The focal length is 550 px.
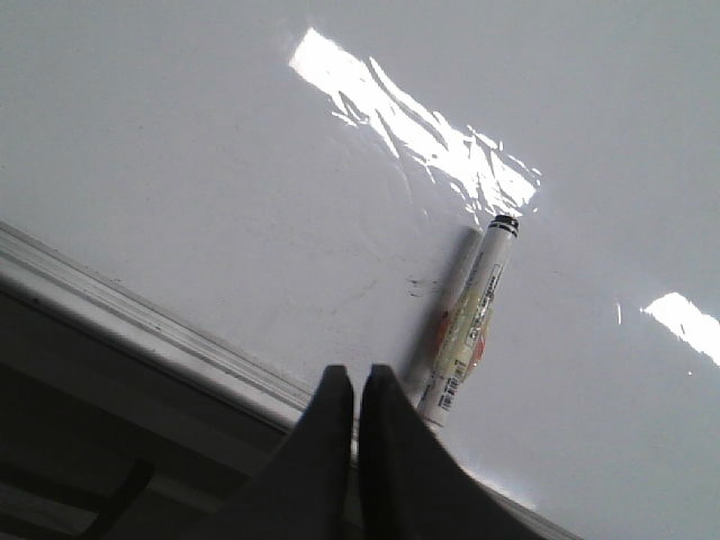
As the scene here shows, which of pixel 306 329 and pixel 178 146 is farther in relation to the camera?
pixel 306 329

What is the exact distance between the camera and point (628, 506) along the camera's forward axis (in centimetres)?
34.2

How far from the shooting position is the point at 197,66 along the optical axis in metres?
0.234

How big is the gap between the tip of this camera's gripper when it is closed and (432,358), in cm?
17.1

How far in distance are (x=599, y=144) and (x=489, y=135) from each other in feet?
0.259

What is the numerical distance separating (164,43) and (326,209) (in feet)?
0.317

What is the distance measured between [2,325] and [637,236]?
0.333 m

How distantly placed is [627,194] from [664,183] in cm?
3.3

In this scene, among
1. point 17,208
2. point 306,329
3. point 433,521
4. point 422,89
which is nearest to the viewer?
point 433,521

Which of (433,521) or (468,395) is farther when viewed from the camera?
(468,395)

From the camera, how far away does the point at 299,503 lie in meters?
0.067

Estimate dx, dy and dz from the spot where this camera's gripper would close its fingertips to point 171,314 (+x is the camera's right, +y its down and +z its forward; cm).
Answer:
(-7.6, -0.6, 11.0)

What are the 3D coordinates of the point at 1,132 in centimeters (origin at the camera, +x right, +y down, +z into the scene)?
(-13.0, -4.2, 20.3)

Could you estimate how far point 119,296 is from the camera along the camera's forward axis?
217mm

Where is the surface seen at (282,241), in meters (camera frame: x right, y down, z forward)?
(-0.035, -0.003, 0.249)

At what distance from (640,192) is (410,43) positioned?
17.8cm

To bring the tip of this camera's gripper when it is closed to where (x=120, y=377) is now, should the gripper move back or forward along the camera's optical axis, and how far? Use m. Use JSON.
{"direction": "forward", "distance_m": 0.095}

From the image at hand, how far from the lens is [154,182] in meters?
0.226

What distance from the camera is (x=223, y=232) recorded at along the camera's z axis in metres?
0.237

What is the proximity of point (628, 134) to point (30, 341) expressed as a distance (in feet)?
1.086

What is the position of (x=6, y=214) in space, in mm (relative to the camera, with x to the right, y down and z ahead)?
(-128, -12, 202)

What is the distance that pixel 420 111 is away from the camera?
0.921 feet

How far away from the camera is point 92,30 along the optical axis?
0.217m

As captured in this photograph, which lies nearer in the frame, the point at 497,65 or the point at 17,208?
the point at 17,208

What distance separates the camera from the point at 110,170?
218mm

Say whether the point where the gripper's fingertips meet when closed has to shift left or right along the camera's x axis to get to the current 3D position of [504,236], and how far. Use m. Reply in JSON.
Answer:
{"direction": "right", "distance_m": 0.074}

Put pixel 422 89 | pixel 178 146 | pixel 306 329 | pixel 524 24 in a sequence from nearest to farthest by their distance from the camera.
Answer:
1. pixel 178 146
2. pixel 306 329
3. pixel 422 89
4. pixel 524 24
